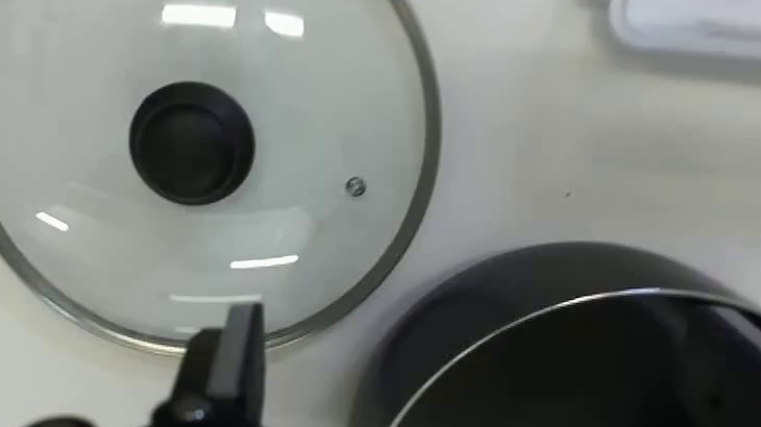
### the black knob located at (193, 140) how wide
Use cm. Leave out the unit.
5.5

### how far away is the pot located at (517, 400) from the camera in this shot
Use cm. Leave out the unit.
43.4

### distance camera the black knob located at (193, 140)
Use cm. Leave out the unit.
33.5

